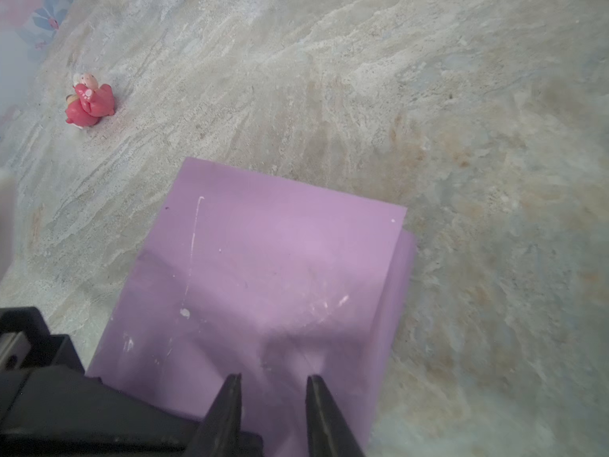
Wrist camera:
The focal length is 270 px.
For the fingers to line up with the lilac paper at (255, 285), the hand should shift 7 mm left.
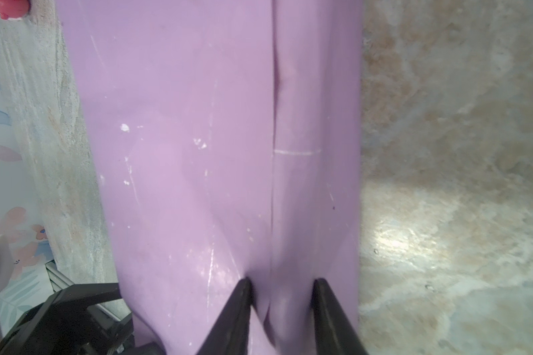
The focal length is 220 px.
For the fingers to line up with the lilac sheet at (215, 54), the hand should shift 20 mm left.
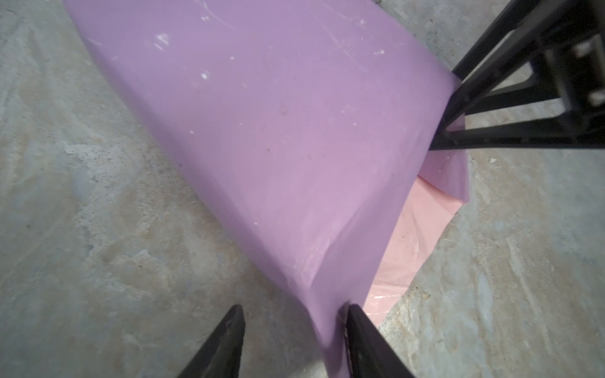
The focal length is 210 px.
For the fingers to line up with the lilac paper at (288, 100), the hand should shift 3 mm left.
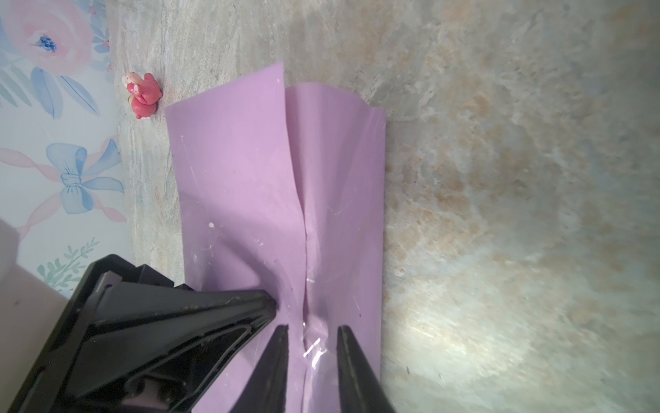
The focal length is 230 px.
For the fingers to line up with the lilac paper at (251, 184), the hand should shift 27 mm left.
